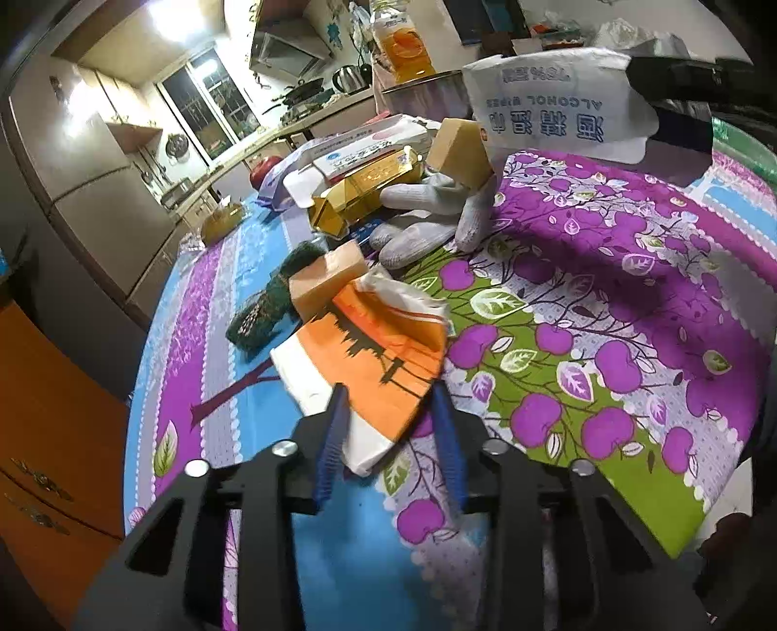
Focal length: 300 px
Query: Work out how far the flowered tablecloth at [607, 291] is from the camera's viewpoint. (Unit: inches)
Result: 4.8
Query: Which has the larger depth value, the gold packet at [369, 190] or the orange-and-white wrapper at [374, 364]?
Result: gold packet
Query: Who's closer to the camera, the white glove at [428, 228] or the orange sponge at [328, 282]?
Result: orange sponge
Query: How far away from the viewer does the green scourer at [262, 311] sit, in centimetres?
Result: 18.5
